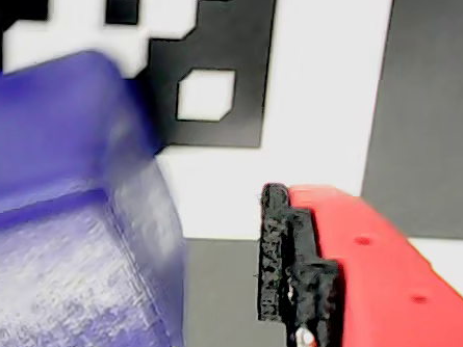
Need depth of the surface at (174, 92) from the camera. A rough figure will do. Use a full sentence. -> Seen from the camera, the surface at (174, 92) lies at a depth of 0.14m.
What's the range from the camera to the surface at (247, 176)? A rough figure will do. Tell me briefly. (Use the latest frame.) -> Measured from the camera, the surface at (247, 176) is 0.14m away.
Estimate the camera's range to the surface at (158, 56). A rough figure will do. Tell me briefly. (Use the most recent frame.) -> The depth of the surface at (158, 56) is 0.13m.
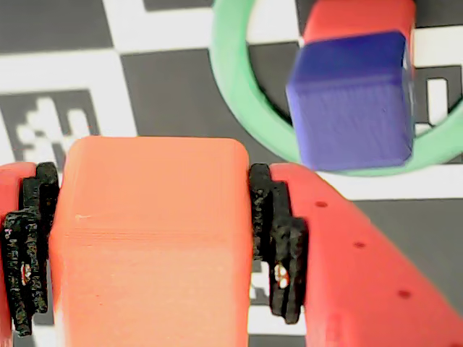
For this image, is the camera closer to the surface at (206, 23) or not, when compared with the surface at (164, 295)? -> Nope.
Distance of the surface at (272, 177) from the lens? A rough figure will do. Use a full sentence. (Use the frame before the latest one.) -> From where the picture was taken, the surface at (272, 177) is about 0.14m away.
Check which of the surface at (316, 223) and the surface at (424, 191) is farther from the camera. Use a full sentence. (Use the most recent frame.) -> Of the surface at (316, 223) and the surface at (424, 191), the one with the larger depth is the surface at (424, 191).
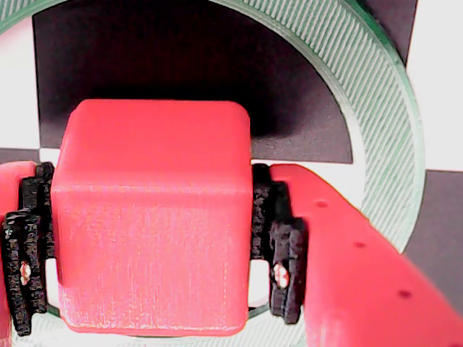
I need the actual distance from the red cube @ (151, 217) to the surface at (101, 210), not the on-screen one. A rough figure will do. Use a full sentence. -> The straight-line distance between the red cube @ (151, 217) and the surface at (101, 210) is 0.01m.
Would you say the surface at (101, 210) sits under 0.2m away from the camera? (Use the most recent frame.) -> Yep.
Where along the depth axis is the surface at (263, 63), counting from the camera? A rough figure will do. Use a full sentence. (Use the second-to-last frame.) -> The estimated depth of the surface at (263, 63) from the camera is 0.25m.
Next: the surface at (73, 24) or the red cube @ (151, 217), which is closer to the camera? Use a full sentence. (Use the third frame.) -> Checking the surface at (73, 24) against the red cube @ (151, 217), the one with less depth is the red cube @ (151, 217).
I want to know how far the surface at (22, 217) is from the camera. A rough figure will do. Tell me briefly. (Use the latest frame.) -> The surface at (22, 217) is at a depth of 0.11m.
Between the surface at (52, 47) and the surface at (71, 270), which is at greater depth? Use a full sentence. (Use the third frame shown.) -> Of the surface at (52, 47) and the surface at (71, 270), the one farther from the camera is the surface at (52, 47).
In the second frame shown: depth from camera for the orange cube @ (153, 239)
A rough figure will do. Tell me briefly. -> The orange cube @ (153, 239) lies at roughly 0.10m from the camera.
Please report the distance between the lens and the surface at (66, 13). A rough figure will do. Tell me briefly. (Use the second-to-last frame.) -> The surface at (66, 13) is at a depth of 0.26m.
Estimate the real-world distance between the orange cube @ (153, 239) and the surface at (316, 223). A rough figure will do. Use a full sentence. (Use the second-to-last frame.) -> The vector from the orange cube @ (153, 239) to the surface at (316, 223) has a length of 0.04m.
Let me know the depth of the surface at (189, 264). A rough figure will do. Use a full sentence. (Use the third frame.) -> Along the camera's viewing axis, the surface at (189, 264) is 0.12m out.
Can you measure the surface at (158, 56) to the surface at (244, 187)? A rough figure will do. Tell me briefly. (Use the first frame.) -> Straight-line distance, the surface at (158, 56) to the surface at (244, 187): 0.03m.
